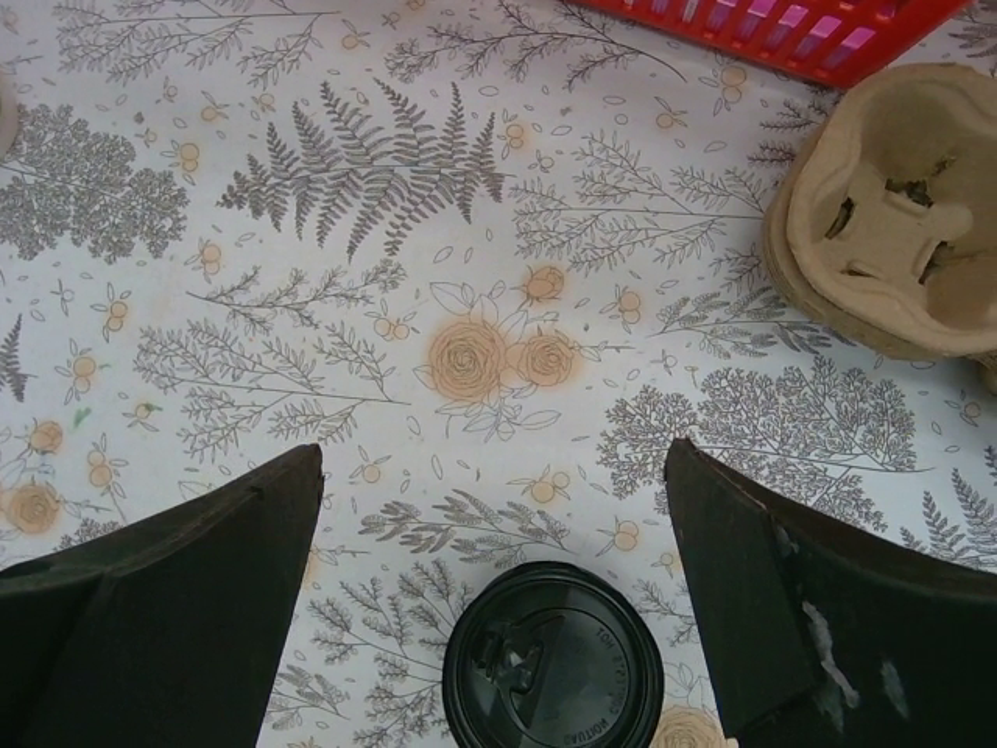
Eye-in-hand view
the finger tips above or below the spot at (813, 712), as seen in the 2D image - Above.
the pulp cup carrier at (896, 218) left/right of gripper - Right.
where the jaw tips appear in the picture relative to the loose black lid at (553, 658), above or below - Above.
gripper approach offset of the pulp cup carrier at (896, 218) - 0.156m.
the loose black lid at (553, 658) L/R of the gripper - Right.
